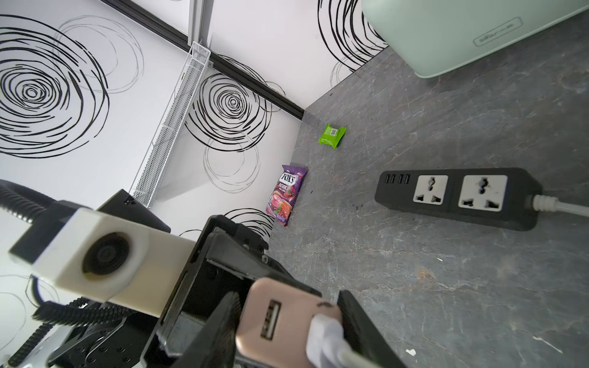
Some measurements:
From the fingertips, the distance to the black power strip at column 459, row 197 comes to 22.5 cm.
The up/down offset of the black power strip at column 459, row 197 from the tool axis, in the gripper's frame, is 2.4 cm down.
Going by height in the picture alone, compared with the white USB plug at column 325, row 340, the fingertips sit higher.
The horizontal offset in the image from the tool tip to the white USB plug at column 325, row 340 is 1.2 cm to the right.
